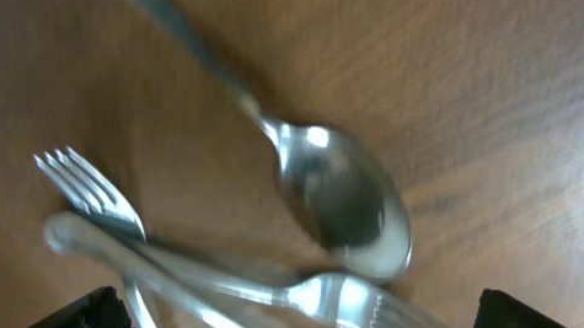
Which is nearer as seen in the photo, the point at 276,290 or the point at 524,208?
the point at 524,208

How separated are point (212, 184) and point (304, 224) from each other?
0.145ft

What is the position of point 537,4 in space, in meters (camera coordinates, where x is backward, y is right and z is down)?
(-0.134, 0.084, -0.055)

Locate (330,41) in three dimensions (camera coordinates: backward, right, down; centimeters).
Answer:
(-15.1, 1.5, -4.7)

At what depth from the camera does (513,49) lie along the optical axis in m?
0.14

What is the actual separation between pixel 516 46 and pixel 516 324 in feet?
0.34

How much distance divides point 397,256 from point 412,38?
0.09 m

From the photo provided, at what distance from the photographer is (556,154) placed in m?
0.14

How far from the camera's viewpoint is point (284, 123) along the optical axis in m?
0.16

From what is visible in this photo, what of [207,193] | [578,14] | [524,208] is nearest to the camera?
[578,14]

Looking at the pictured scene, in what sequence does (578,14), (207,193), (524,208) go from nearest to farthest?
(578,14) → (524,208) → (207,193)

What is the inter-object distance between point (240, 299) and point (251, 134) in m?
0.08

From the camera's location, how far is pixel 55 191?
19.5cm

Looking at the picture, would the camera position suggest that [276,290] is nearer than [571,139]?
No

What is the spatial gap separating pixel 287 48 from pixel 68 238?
0.478ft

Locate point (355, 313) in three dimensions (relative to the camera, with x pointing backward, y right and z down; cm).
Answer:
(-18.0, 2.9, 6.8)

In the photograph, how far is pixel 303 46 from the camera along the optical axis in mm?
153

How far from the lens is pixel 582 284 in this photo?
0.16m

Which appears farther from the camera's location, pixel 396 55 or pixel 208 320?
pixel 208 320

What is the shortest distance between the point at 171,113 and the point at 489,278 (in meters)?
0.15

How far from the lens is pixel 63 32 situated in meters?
0.17

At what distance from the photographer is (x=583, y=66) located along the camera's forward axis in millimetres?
136

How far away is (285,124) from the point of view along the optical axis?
163 mm
